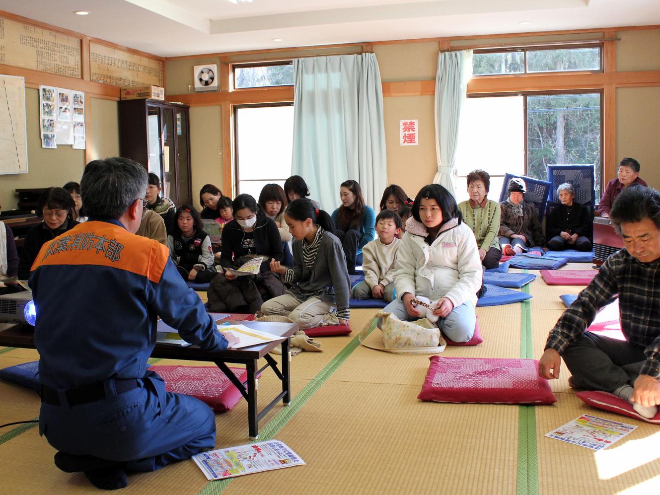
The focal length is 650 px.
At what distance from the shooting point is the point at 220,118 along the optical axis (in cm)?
888

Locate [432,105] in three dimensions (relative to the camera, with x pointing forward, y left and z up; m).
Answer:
(8.21, -1.29, 1.79)

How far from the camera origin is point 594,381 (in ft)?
8.87

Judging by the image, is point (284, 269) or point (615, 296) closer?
point (615, 296)

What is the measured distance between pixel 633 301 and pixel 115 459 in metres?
2.02

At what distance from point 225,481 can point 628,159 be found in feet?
20.1

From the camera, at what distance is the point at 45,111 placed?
22.4 feet

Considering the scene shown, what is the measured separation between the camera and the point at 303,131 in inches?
337

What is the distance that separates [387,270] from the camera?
16.2 ft

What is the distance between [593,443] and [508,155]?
20.7 ft

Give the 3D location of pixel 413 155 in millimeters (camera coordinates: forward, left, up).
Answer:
(8362, -1067, 1175)

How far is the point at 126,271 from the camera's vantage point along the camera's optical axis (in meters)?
1.99

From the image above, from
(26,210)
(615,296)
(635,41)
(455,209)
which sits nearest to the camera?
(615,296)

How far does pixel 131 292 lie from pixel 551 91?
278 inches

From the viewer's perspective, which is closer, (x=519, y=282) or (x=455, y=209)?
(x=455, y=209)

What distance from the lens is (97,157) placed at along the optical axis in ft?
25.5

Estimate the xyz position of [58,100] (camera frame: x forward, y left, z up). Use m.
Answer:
(7.01, 2.91, 1.58)

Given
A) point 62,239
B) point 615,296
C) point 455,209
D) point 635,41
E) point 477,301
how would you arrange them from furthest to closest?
1. point 635,41
2. point 477,301
3. point 455,209
4. point 615,296
5. point 62,239

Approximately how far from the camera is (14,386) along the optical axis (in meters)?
3.13

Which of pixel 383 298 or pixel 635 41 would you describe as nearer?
pixel 383 298

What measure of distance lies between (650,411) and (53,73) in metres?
6.58

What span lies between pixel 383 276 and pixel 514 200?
114 inches

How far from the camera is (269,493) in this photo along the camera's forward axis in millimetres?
2038
